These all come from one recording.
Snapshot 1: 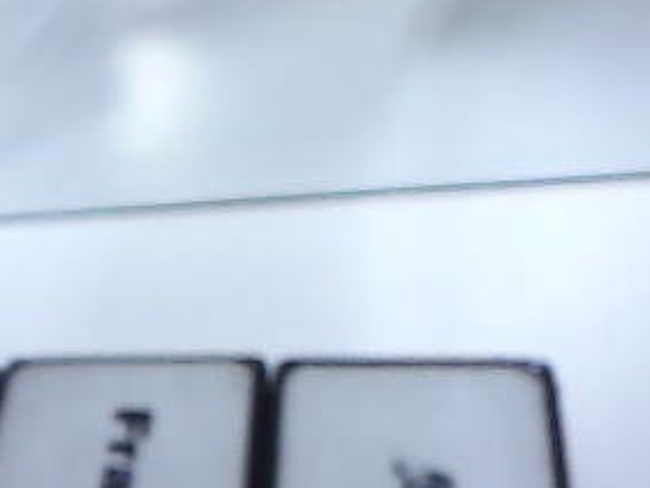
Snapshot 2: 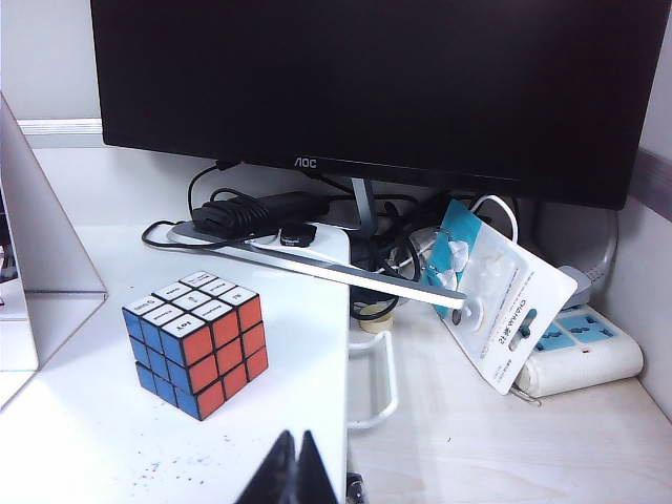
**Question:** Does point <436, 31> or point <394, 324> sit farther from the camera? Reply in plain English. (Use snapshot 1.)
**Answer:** Point <436, 31> is deeper.

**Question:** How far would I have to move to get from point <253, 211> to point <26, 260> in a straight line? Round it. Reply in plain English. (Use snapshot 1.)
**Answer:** Close to 5 cm.

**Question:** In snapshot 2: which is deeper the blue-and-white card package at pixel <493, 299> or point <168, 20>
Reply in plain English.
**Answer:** Point <168, 20> is further.

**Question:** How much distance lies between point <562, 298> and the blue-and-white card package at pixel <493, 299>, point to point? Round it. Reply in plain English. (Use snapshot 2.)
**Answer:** Roughly 6 cm.

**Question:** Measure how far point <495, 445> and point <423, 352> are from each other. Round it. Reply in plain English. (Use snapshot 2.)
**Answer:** Somewhere around 11 cm.

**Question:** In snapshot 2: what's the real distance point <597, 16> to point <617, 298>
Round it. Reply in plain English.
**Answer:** About 23 cm, straight-line.

